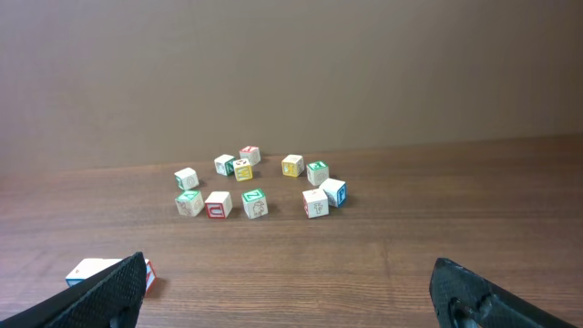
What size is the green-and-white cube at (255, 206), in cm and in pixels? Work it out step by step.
Real span ~ 4.1 cm
Endpoints: (252, 190), (258, 217)
Apparent span = sqrt((258 - 252)**2 + (217 - 190)**2) = 28 px
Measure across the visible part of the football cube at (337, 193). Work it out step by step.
Real span ~ 4.1 cm
Endpoints: (328, 179), (343, 202)
Apparent span = sqrt((343 - 328)**2 + (202 - 179)**2) = 27 px
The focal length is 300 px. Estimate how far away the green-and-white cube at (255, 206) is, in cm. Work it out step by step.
Distance from the camera = focal length * real span / apparent span = 300 * 4.1 / 28 = 43.9 cm
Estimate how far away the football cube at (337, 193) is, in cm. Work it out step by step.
Distance from the camera = focal length * real span / apparent span = 300 * 4.1 / 27 = 45.6 cm
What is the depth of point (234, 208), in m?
0.47
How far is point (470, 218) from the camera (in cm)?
38.5
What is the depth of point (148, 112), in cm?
62.7
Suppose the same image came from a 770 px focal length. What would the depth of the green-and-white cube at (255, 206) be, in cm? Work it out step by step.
Distance from the camera = focal length * real span / apparent span = 770 * 4.1 / 28 = 112.7 cm
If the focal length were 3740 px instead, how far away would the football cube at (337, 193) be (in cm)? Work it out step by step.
Distance from the camera = focal length * real span / apparent span = 3740 * 4.1 / 27 = 567.9 cm
